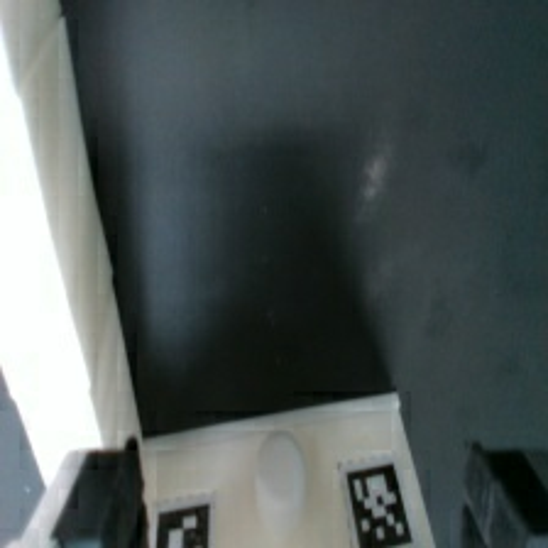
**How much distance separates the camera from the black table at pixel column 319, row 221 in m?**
0.14

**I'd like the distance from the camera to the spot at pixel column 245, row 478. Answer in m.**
0.16

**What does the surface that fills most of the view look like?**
It is a dark, plain, mostly smooth surface with a few faint pale smudges.

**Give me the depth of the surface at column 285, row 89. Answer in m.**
0.12

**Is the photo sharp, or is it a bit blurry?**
It is a bit blurry and low in detail, with a very bright, washed-out patch at the left.

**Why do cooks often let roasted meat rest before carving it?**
Resting helps the meat hold on to more of its juices when it is cut.

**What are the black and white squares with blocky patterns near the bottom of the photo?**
They look like printed fiducial markers, the kind a camera can detect.

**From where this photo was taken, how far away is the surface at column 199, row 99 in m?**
0.12

